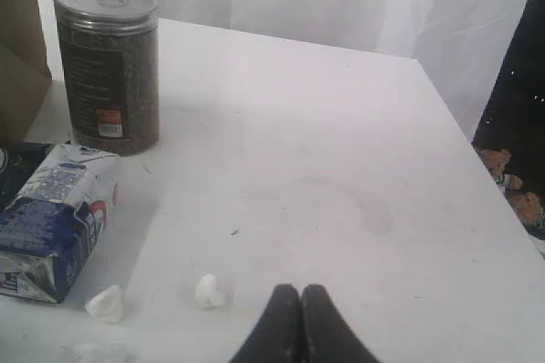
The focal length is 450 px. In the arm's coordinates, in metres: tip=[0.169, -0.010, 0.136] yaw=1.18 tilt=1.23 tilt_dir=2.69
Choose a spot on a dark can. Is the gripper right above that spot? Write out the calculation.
Dark can: pixel (107, 73)
Where the gripper would land: below the image
Offset right in the image ~ -0.128 m
Offset up in the image ~ 0.256 m
Image right, in the arm's axes = (cos(yaw), sin(yaw)) = (cos(1.18), sin(1.18)) = (0.381, 0.925)
Image up, in the arm's axes = (-sin(yaw), cos(yaw)) = (-0.925, 0.381)
Move = offset right * image right + offset up * image up = -0.128 * (0.381, 0.925) + 0.256 * (-0.925, 0.381) = (-0.286, -0.021) m
Goal = tip + move = (0.169, -0.010) + (-0.286, -0.021) = (-0.117, -0.031) m
Length of the move = sqrt((-0.286)**2 + (-0.021)**2) = 0.287 m
Lined up (within 0.02 m)? 0.287 >= 0.02, so no
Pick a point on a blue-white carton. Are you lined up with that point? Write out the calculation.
Blue-white carton: pixel (56, 219)
Where the gripper would land: below the image
Offset right in the image ~ -0.118 m
Offset up in the image ~ 0.122 m
Image right, in the arm's axes = (cos(yaw), sin(yaw)) = (cos(1.18), sin(1.18)) = (0.381, 0.925)
Image up, in the arm's axes = (-sin(yaw), cos(yaw)) = (-0.925, 0.381)
Move = offset right * image right + offset up * image up = -0.118 * (0.381, 0.925) + 0.122 * (-0.925, 0.381) = (-0.158, -0.063) m
Goal = tip + move = (0.169, -0.010) + (-0.158, -0.063) = (0.011, -0.073) m
Length of the move = sqrt((-0.158)**2 + (-0.063)**2) = 0.170 m
Lined up (within 0.02 m)? 0.170 >= 0.02, so no
